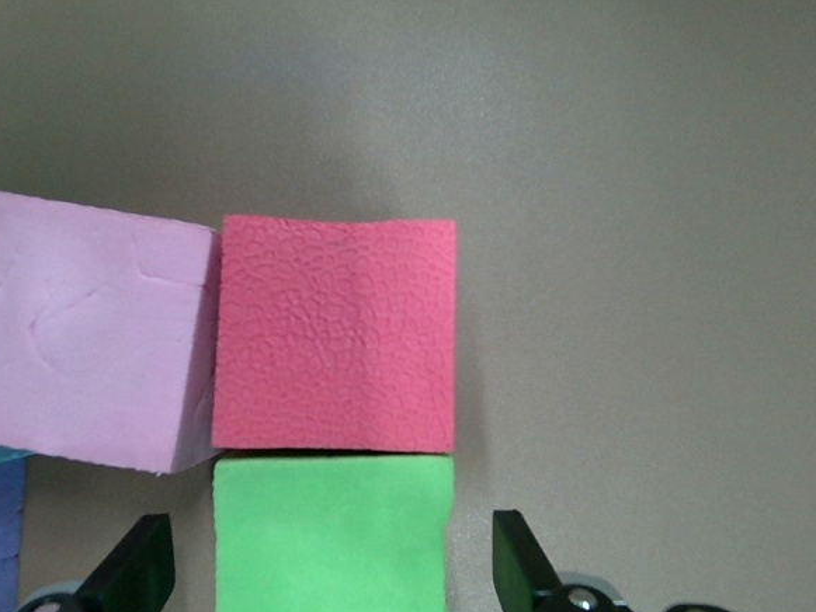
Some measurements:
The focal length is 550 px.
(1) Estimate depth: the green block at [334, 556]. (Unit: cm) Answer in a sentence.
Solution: The camera depth at the green block at [334, 556] is 12.7 cm.
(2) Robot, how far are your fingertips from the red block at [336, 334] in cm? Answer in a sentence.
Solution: The gap from the gripper tips to the red block at [336, 334] is around 6.5 cm.
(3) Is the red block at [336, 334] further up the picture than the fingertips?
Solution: Yes.
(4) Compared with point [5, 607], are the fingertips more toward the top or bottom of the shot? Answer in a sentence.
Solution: The fingertips are nearer the top of the shot than point [5, 607].
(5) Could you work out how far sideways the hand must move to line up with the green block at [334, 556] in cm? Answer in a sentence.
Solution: The sideways correction needed to align the end effector with the green block at [334, 556] is 0.2 cm right.
